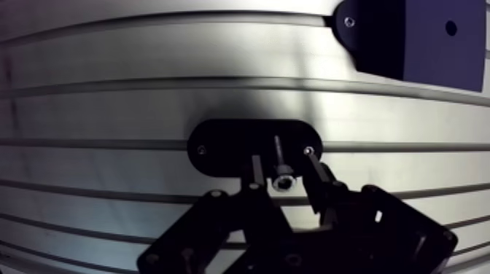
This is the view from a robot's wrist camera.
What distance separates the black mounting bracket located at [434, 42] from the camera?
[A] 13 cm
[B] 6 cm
A
